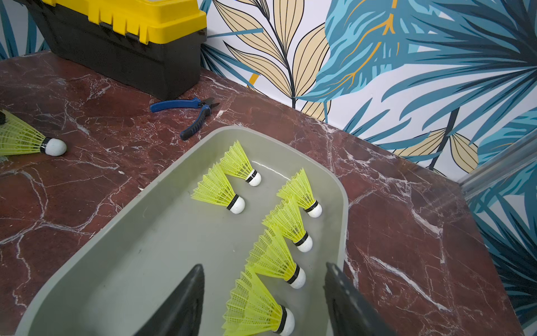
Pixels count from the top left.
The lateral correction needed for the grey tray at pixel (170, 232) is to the left.
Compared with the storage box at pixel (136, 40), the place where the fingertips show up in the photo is lower.
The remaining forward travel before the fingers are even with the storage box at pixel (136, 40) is 33.1 cm.
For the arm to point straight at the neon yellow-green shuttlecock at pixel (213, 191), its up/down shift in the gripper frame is 7.2 cm down.
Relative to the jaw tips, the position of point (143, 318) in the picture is lower.
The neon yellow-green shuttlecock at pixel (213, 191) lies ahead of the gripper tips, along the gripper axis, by 17.5 cm.
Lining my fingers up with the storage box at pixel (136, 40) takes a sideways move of 23.2 cm left.
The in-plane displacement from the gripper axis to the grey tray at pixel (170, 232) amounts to 13.6 cm left and 11.3 cm down.
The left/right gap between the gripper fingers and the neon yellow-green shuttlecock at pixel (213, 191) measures 7.8 cm left.
